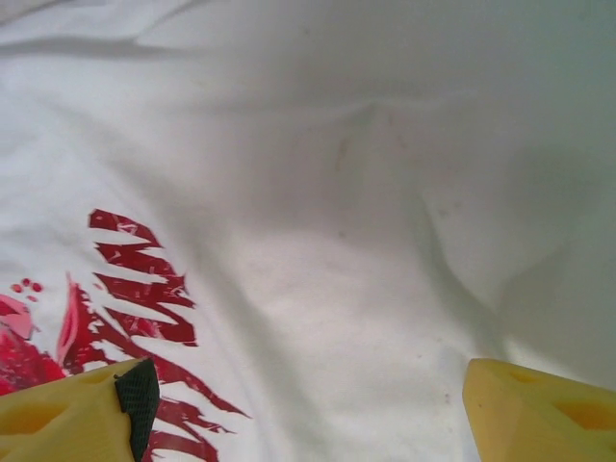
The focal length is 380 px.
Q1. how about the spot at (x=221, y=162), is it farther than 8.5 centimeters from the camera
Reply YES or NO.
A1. YES

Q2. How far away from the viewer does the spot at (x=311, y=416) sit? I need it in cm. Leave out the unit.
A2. 13.1

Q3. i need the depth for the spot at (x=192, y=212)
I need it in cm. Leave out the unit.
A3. 14.7

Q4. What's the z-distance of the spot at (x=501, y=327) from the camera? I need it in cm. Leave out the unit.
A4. 10.6

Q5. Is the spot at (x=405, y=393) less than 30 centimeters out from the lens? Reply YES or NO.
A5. YES

